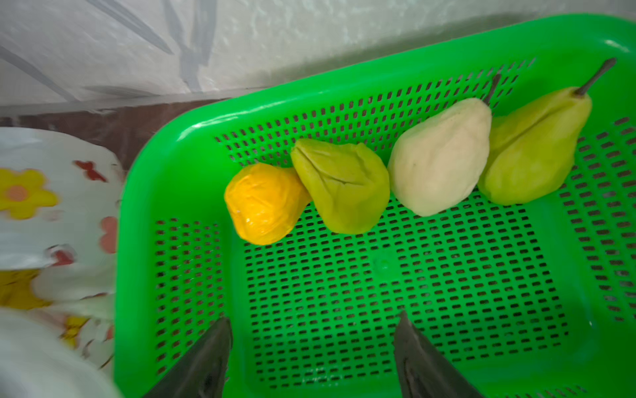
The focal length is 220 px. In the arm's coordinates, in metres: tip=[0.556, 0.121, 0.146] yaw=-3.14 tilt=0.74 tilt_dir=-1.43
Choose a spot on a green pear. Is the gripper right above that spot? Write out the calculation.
Green pear: pixel (344, 186)
Spot straight below the gripper: (328, 294)
Offset right in the picture ≈ 0.016 m
Offset up in the picture ≈ 0.080 m
Picture right, in the arm's axes = (cos(yaw), sin(yaw)) = (cos(-3.14), sin(-3.14)) = (-1.000, -0.002)
Picture up, in the arm's axes = (-sin(yaw), cos(yaw)) = (0.002, -1.000)
Move = offset right * picture right + offset up * picture up = 0.016 * (-1.000, -0.002) + 0.080 * (0.002, -1.000) = (-0.016, -0.080) m
New position = tip + move = (0.556, 0.121) + (-0.016, -0.080) = (0.540, 0.041) m
Distance to move = sqrt((-0.016)^2 + (-0.080)^2) = 0.082 m
Lined up (within 0.02 m)? 0.082 >= 0.02, so no
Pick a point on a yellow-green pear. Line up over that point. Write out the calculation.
Yellow-green pear: pixel (533, 148)
Spot straight below the gripper: (328, 294)
Offset right in the picture ≈ 0.153 m
Offset up in the picture ≈ 0.102 m
Picture right, in the arm's axes = (cos(yaw), sin(yaw)) = (cos(-3.14), sin(-3.14)) = (-1.000, -0.002)
Picture up, in the arm's axes = (-sin(yaw), cos(yaw)) = (0.002, -1.000)
Move = offset right * picture right + offset up * picture up = 0.153 * (-1.000, -0.002) + 0.102 * (0.002, -1.000) = (-0.153, -0.102) m
New position = tip + move = (0.556, 0.121) + (-0.153, -0.102) = (0.403, 0.019) m
Distance to move = sqrt((-0.153)^2 + (-0.102)^2) = 0.184 m
Lined up to begin with (within 0.02 m)? 0.184 >= 0.02, so no
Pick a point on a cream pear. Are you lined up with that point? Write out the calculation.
Cream pear: pixel (440, 161)
Spot straight below the gripper: (328, 294)
Offset right in the picture ≈ 0.086 m
Offset up in the picture ≈ 0.092 m
Picture right, in the arm's axes = (cos(yaw), sin(yaw)) = (cos(-3.14), sin(-3.14)) = (-1.000, -0.002)
Picture up, in the arm's axes = (-sin(yaw), cos(yaw)) = (0.002, -1.000)
Move = offset right * picture right + offset up * picture up = 0.086 * (-1.000, -0.002) + 0.092 * (0.002, -1.000) = (-0.086, -0.092) m
New position = tip + move = (0.556, 0.121) + (-0.086, -0.092) = (0.470, 0.029) m
Distance to move = sqrt((-0.086)^2 + (-0.092)^2) = 0.126 m
Lined up (within 0.02 m)? 0.126 >= 0.02, so no
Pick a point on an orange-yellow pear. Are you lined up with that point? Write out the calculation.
Orange-yellow pear: pixel (265, 203)
Spot straight below the gripper: (328, 294)
Offset right in the picture ≈ -0.045 m
Offset up in the picture ≈ 0.068 m
Picture right, in the arm's axes = (cos(yaw), sin(yaw)) = (cos(-3.14), sin(-3.14)) = (-1.000, -0.002)
Picture up, in the arm's axes = (-sin(yaw), cos(yaw)) = (0.002, -1.000)
Move = offset right * picture right + offset up * picture up = -0.045 * (-1.000, -0.002) + 0.068 * (0.002, -1.000) = (0.045, -0.068) m
New position = tip + move = (0.556, 0.121) + (0.045, -0.068) = (0.601, 0.053) m
Distance to move = sqrt(0.045^2 + (-0.068)^2) = 0.082 m
Lined up (within 0.02 m)? 0.082 >= 0.02, so no
